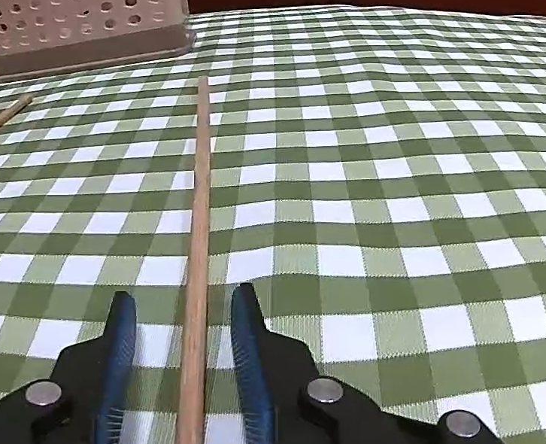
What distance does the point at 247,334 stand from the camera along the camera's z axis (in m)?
0.107

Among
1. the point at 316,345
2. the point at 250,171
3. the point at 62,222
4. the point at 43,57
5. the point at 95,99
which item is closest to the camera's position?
the point at 316,345

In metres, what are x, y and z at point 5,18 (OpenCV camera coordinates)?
(-0.206, -0.162, 0.295)

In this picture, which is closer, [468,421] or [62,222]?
[468,421]

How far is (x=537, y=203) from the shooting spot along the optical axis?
0.167 meters

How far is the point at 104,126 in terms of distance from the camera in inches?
9.38

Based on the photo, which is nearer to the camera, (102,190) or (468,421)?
(468,421)

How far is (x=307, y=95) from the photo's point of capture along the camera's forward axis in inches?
10.04

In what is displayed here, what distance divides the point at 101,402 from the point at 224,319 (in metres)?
0.056

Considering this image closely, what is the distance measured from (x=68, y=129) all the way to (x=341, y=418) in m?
0.224

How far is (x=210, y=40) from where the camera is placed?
35.1cm

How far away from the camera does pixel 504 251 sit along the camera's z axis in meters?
0.147

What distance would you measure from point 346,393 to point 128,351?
2.22 inches

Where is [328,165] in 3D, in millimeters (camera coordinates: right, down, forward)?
(24, -23, 194)

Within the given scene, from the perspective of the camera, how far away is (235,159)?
7.98 inches

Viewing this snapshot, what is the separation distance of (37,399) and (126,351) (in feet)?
0.112

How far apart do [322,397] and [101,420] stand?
0.134 feet

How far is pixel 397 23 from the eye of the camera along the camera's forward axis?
0.367m

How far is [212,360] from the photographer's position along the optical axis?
121mm

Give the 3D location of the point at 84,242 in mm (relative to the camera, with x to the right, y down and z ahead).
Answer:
(-69, 8, 160)

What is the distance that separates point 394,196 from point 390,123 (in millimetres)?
62

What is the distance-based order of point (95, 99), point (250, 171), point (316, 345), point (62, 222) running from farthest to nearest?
point (95, 99) → point (250, 171) → point (62, 222) → point (316, 345)

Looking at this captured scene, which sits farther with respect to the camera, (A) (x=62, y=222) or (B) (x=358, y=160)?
(B) (x=358, y=160)
